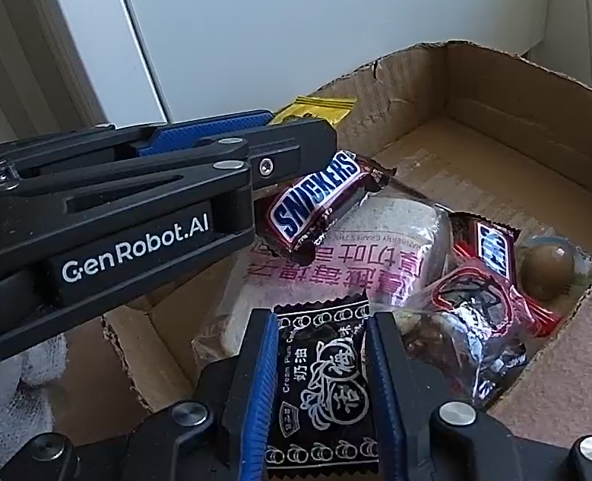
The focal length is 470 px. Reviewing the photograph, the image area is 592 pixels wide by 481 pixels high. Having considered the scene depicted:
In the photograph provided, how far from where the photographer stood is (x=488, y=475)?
0.204 feet

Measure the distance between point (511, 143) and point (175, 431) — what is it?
0.275m

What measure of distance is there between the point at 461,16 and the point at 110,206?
50.5 centimetres

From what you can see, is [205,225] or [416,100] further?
[416,100]

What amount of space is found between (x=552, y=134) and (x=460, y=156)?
0.202ft

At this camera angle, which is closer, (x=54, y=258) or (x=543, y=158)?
(x=54, y=258)

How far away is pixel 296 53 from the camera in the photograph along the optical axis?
34.7cm

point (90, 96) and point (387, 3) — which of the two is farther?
point (387, 3)

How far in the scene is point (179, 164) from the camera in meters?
0.108

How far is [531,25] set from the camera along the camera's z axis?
1.907 feet

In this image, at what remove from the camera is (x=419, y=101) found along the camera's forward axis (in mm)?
295

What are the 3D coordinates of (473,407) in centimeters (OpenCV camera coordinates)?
(3.3, 3.2, 8.0)

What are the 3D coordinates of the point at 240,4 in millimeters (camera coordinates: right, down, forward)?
(-40, -161, 291)

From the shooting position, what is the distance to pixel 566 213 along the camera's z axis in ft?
0.771

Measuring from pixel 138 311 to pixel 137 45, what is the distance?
0.157m

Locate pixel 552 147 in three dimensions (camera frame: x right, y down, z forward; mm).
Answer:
(157, -55, 253)

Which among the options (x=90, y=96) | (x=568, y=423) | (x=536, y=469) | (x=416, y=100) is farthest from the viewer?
(x=416, y=100)

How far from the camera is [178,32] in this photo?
274 mm

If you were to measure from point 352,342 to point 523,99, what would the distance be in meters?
0.216

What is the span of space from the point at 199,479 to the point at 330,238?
0.471 feet

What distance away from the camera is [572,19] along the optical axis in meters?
0.558

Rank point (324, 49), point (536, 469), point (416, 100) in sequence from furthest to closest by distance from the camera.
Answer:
point (324, 49)
point (416, 100)
point (536, 469)

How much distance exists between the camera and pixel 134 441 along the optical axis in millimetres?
71
